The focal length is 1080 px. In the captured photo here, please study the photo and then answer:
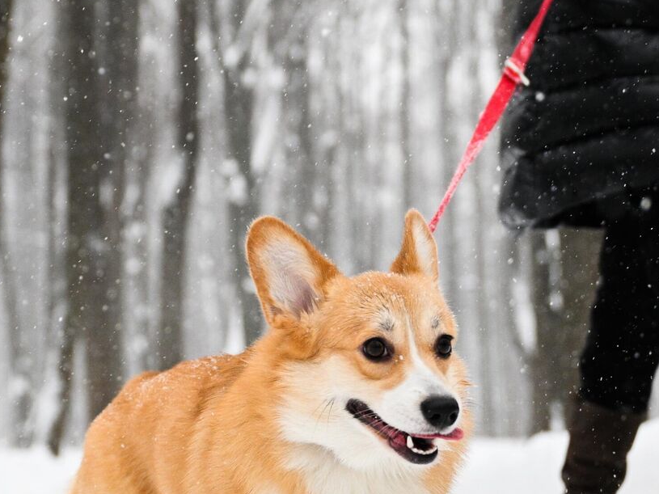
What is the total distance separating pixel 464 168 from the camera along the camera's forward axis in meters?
3.14

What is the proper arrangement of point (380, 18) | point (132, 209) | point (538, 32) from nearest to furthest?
point (538, 32) → point (132, 209) → point (380, 18)

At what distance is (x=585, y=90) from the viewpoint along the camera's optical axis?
341cm

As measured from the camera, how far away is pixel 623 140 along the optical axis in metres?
3.31

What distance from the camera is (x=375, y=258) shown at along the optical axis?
29.5m

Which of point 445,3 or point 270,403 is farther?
point 445,3

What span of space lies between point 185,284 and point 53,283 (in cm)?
291

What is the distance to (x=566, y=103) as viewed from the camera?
344 cm

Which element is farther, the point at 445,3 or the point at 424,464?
the point at 445,3

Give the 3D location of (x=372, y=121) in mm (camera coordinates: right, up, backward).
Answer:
(1129, 3272, -28171)

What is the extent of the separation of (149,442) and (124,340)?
53.5ft

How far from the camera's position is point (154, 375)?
141 inches

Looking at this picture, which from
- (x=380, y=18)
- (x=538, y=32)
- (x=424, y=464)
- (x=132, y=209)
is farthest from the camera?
(x=380, y=18)

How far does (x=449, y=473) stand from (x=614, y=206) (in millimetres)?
1185

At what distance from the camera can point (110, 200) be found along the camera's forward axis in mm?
14079

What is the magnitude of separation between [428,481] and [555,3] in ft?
5.65

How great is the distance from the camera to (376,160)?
29585mm

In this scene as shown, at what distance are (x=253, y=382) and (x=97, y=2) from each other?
1192 cm

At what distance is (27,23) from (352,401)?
20835 millimetres

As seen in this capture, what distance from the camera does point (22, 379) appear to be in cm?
1887

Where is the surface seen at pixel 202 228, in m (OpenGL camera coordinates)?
(-3.74, 0.55, -32.23)

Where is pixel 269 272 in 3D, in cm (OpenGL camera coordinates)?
(-16, -7, -288)

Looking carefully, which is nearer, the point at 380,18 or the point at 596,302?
the point at 596,302
